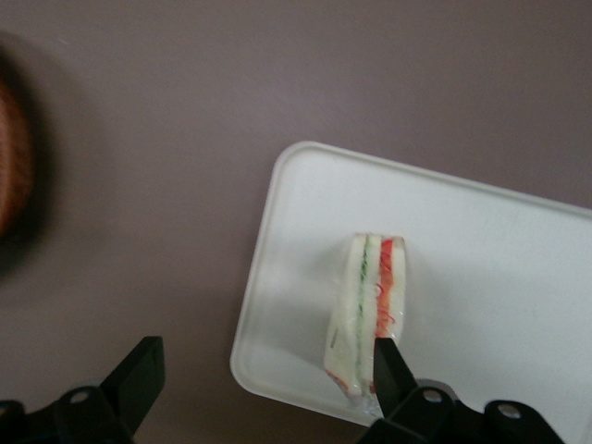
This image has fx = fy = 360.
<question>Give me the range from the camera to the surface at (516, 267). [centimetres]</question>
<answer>Roughly 34.2 cm.</answer>
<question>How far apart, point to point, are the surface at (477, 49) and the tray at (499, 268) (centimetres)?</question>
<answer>Roughly 20.4 cm.</answer>
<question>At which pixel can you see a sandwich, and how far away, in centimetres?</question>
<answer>(369, 310), 30.3 cm</answer>
